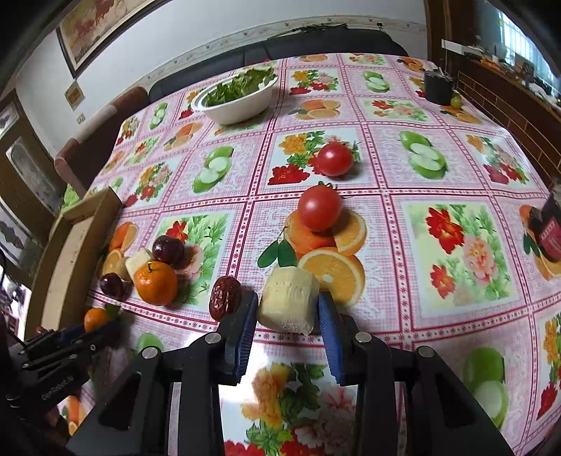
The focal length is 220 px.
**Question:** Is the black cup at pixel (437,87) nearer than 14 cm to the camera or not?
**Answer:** Nope

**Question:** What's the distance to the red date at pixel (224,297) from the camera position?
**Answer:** 13.0 cm

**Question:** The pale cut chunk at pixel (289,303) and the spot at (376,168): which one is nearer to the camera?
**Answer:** The pale cut chunk at pixel (289,303)

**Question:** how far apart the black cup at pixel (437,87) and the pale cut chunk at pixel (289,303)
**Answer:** 41.2 cm

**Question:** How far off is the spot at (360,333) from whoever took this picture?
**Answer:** 7.8 cm

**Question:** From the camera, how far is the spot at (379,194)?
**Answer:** 17.2 cm

